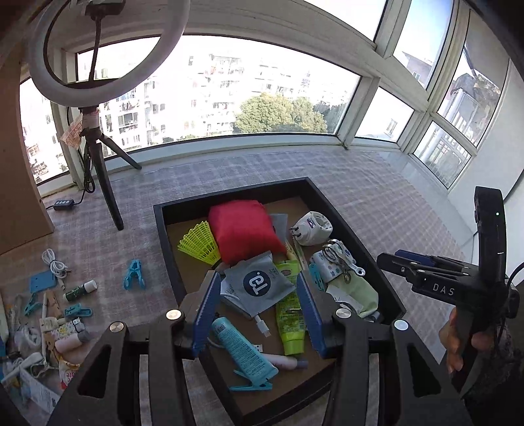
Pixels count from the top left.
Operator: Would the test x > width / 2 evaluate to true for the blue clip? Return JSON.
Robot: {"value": "no"}
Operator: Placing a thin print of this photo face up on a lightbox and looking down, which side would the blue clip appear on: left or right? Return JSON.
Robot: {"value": "left"}
